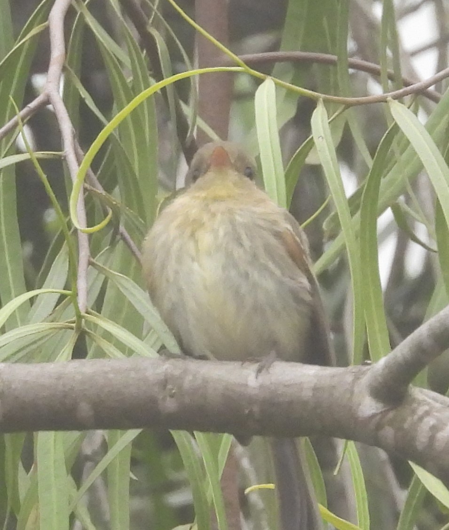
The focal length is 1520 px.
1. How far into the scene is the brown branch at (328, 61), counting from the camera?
587 millimeters.
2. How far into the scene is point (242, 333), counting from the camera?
552 millimeters.
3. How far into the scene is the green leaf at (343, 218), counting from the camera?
453 millimeters.
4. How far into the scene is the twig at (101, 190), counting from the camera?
515 millimeters.
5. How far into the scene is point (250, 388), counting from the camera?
429 millimeters.
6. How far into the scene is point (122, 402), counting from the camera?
438 millimeters.
